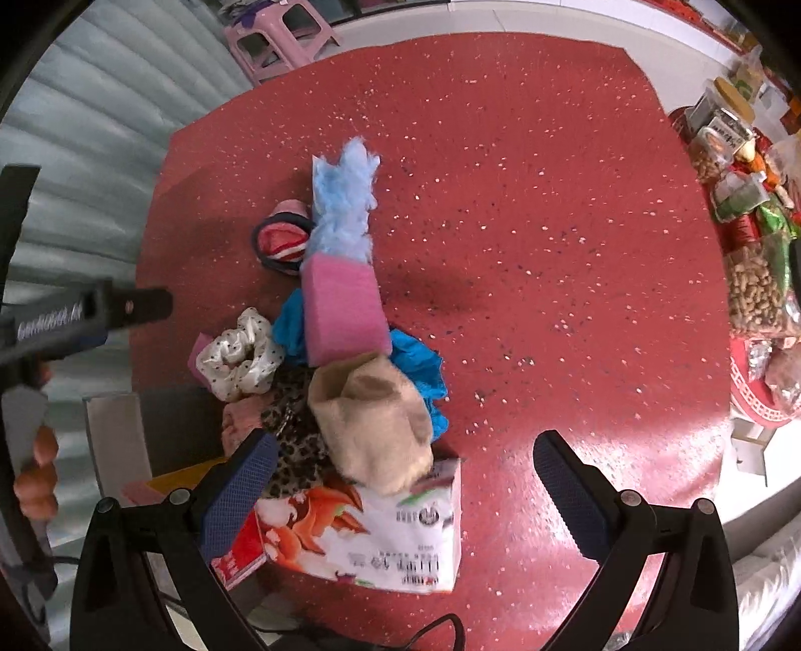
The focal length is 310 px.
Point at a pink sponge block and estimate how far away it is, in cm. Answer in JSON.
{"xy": [343, 311], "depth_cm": 17.3}
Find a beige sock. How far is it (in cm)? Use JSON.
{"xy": [376, 426], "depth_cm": 14.0}
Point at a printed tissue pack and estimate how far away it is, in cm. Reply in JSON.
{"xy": [370, 536], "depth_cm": 17.2}
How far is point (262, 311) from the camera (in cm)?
27.5
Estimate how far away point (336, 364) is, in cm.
16.5
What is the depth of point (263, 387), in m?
0.236
